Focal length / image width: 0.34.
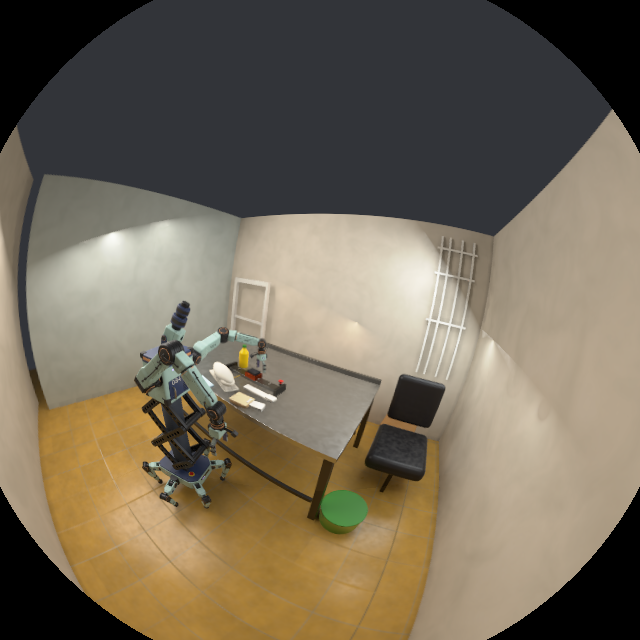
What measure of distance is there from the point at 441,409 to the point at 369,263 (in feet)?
6.80

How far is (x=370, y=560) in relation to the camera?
0.83 metres

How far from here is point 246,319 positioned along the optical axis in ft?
11.17

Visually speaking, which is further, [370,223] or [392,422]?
[370,223]

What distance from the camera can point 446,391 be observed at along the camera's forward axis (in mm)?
2269

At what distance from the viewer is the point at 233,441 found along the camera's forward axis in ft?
6.40

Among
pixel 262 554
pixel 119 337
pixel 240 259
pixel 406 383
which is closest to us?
pixel 262 554

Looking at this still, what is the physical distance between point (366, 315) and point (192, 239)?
8.986ft

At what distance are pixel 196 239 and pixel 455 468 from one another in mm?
4287

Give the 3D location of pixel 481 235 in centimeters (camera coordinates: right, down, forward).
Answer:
(188.6, -98.7, 191.6)

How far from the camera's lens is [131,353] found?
216.4 centimetres

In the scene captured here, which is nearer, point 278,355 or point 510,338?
point 510,338

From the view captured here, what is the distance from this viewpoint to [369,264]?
257.3 cm

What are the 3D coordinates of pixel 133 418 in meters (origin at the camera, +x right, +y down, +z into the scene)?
(-2.170, 1.146, 1.684)

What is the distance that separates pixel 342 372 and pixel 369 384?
320 mm

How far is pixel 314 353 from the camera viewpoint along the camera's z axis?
3028 millimetres

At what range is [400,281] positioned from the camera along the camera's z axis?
242.8 cm

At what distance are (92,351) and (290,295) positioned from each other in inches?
115.02

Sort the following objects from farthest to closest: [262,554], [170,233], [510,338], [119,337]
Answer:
[170,233] > [119,337] > [510,338] > [262,554]

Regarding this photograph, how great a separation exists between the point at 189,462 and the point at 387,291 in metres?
2.57

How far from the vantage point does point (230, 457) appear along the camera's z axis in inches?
67.54

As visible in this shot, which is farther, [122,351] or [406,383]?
[122,351]

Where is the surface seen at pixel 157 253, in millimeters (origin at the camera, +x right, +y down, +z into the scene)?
(-2194, -898, 2270)
